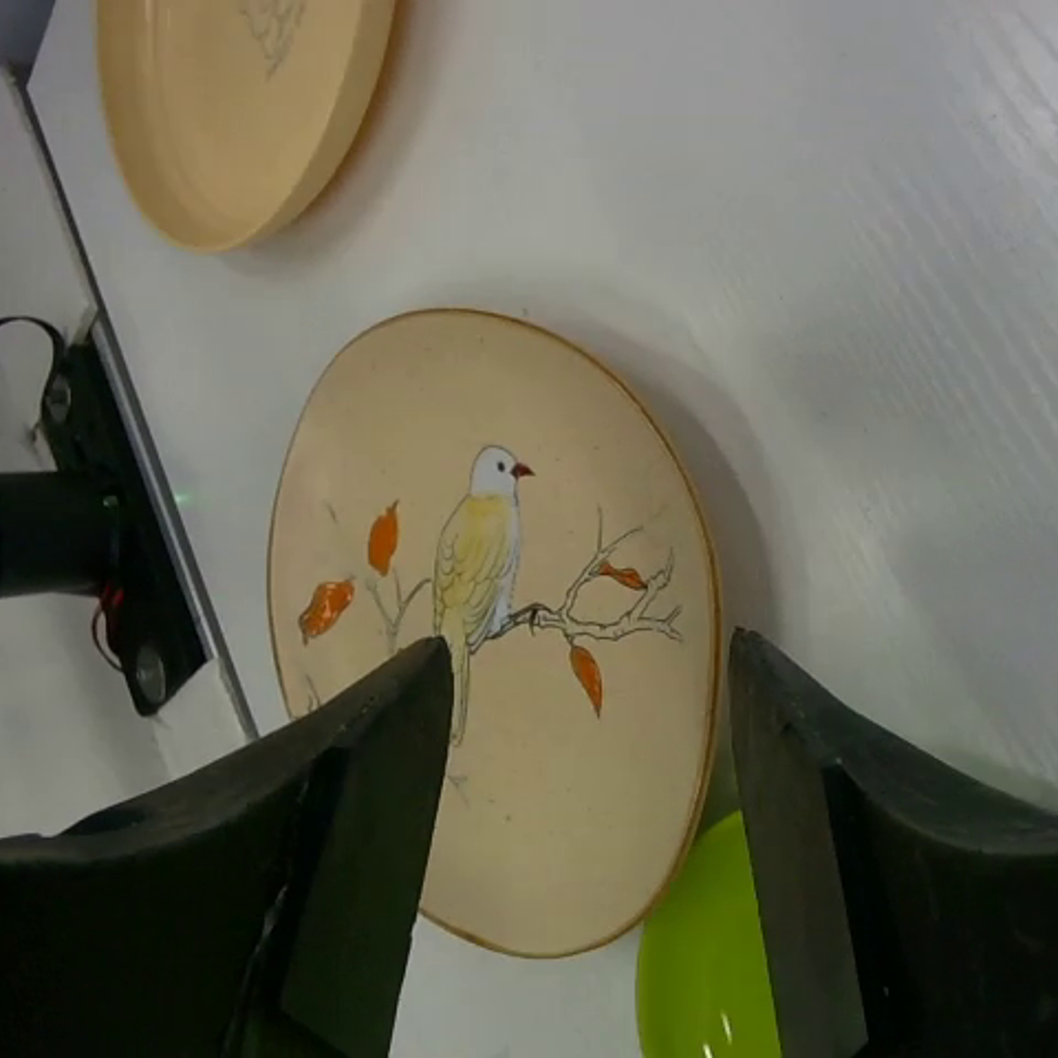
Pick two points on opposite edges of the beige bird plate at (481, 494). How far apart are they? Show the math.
Real size ≈ 19.4 cm
Opposite edges: (494, 316), (494, 948)
Size in pixels = 948 - 316 = 632 px
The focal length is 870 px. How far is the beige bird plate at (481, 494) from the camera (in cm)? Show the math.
Depth = focal length · real size / size in pixels = 870 · 19.4 / 632 = 26.7 cm
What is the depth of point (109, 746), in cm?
52.1
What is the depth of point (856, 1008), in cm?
7.0
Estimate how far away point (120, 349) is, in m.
0.467
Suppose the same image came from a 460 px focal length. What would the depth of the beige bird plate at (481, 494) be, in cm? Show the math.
Depth = focal length · real size / size in pixels = 460 · 19.4 / 632 = 14.1 cm
